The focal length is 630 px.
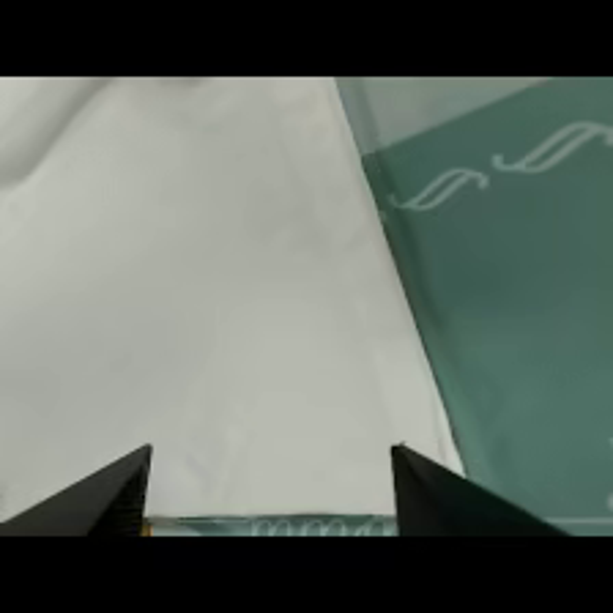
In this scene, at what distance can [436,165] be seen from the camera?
20.3 centimetres

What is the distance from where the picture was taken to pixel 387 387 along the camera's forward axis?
242 mm

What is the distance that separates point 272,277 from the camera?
25.8cm

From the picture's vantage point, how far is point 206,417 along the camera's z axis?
1.021ft

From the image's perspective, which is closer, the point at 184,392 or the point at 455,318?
the point at 455,318

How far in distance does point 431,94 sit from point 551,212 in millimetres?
52

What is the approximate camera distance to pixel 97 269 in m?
0.33

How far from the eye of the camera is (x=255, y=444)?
29.6cm

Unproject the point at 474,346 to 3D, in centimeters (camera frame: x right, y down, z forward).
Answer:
(7.1, 0.2, 21.5)

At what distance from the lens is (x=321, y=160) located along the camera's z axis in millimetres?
228

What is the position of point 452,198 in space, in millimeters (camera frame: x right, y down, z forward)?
(61, -46, 203)

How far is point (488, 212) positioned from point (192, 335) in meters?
0.15

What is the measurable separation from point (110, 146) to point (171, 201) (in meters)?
0.04

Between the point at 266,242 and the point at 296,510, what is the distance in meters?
0.13

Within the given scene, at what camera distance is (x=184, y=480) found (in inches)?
13.30

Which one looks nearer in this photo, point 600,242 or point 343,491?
point 600,242

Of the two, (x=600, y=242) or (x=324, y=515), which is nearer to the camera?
(x=600, y=242)

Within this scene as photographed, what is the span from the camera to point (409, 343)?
0.23m

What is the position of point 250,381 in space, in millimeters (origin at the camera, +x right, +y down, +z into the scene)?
(-7, 19, 285)

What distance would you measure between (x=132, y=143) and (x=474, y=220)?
158 millimetres

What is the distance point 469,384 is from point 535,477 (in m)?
0.04
